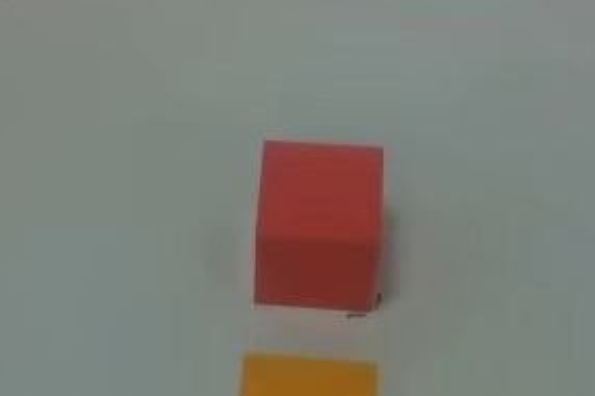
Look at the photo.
<question>I'm wondering whether the loose red cube is less wide than 8 cm.</question>
<answer>Yes</answer>
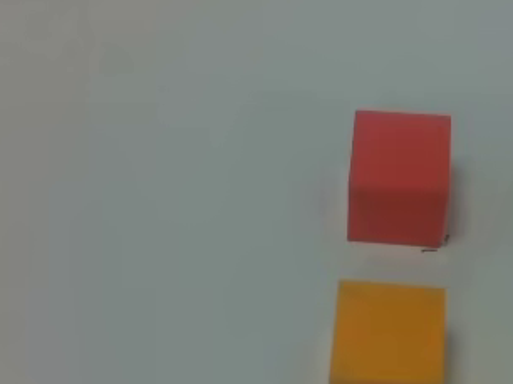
<question>I'm wondering whether the red block at x=403, y=176 is less wide than 8 cm.</question>
<answer>Yes</answer>
